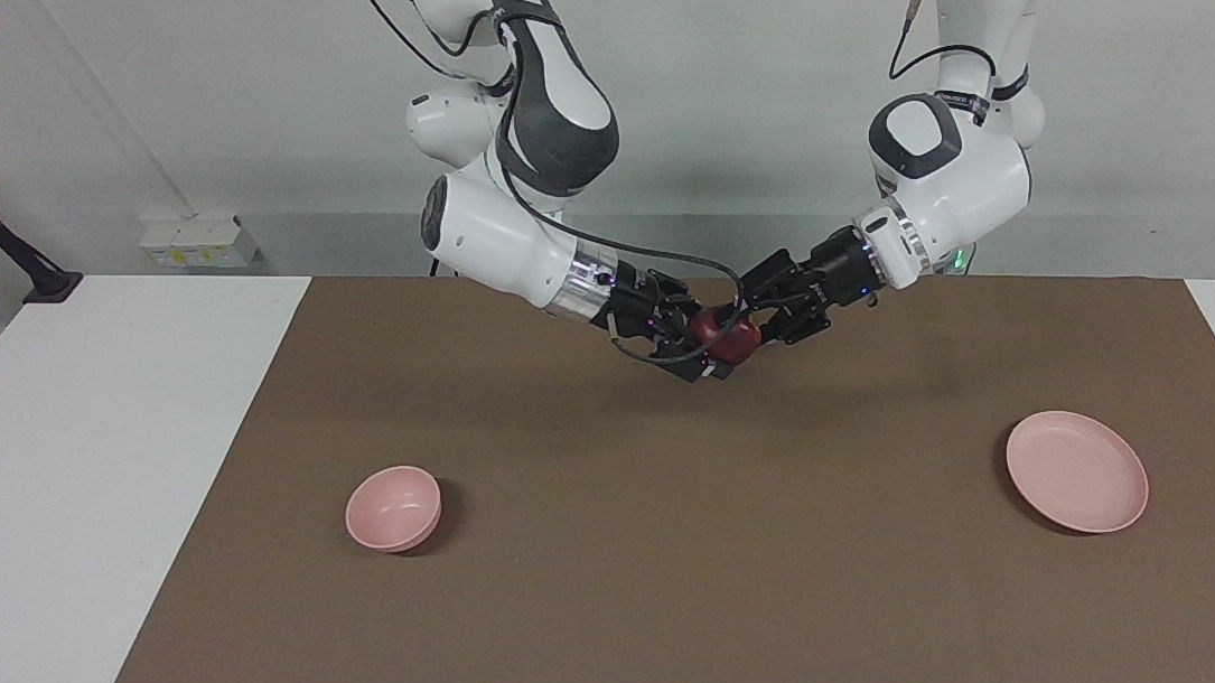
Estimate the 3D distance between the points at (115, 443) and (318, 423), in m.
0.29
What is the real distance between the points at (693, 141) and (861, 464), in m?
1.08
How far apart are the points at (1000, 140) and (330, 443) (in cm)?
97.5
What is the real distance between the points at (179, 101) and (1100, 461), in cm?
207.9
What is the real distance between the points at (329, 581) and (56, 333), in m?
0.73
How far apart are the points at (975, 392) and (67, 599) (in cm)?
129.1
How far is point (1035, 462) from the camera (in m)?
1.01
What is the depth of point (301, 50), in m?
1.53
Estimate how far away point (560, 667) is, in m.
0.84
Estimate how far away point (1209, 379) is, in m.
1.12
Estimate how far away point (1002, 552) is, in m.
0.93
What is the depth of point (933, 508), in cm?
97.4
